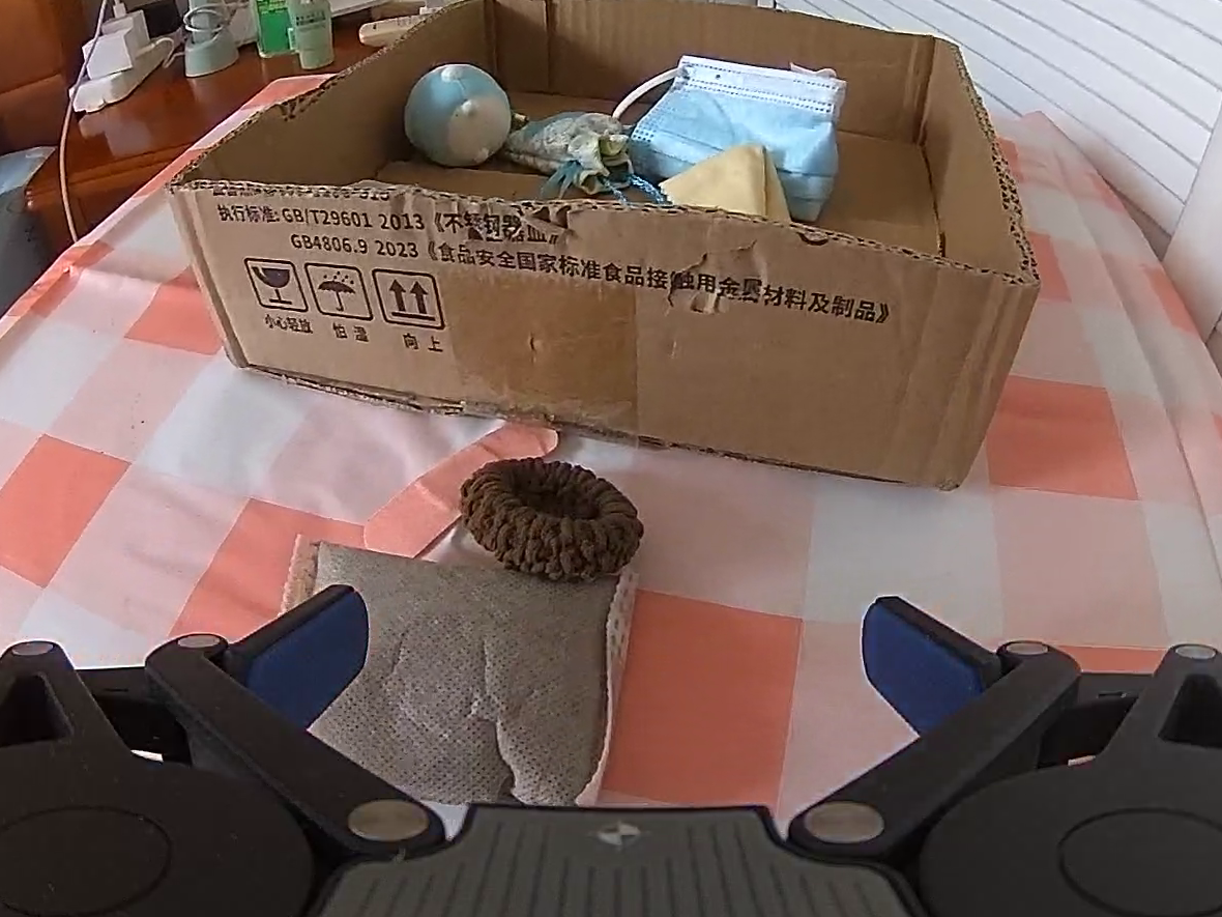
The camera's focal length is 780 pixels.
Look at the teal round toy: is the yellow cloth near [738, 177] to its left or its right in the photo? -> Right
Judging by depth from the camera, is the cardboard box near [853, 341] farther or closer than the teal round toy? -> Closer
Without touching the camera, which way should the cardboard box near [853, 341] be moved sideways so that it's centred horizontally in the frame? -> Left
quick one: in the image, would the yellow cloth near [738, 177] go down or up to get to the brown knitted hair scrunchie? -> Down
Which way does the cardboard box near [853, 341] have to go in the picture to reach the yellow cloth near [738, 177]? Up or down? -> Up
